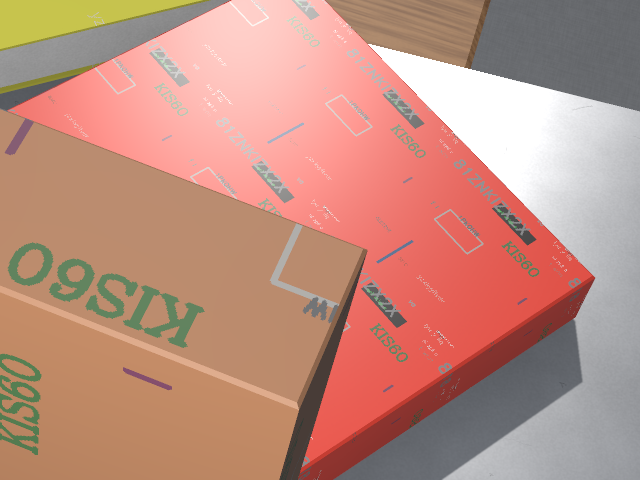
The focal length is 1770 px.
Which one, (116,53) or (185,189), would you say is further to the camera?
(116,53)

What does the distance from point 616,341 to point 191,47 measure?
155 mm

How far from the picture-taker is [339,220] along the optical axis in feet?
1.664

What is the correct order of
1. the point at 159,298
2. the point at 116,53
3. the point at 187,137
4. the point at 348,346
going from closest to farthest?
the point at 159,298 < the point at 348,346 < the point at 187,137 < the point at 116,53

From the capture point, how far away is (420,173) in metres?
0.521

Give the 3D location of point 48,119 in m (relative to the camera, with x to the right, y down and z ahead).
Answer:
(-0.079, -0.035, 0.512)

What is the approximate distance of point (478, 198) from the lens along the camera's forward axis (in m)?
0.519

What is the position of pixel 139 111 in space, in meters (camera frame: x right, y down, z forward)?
(-0.053, -0.038, 0.519)

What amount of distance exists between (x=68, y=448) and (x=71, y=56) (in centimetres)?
22.5

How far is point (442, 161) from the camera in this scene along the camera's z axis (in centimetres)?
52.5

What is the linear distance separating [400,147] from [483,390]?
7.6cm

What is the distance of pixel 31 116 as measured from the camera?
1.680ft

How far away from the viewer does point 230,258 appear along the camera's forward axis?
320 millimetres

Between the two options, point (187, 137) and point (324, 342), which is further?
point (187, 137)

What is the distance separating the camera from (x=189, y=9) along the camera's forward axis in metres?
0.553

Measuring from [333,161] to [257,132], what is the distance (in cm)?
2.4

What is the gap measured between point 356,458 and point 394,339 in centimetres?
3.4

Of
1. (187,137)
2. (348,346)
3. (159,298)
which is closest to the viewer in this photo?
(159,298)

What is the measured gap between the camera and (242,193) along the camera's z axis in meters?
0.508

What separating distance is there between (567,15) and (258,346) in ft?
4.355

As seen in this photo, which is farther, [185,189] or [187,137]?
[187,137]

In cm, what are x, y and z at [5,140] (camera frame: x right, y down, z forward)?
(-5.8, -1.8, 32.7)

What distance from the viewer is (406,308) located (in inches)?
19.43
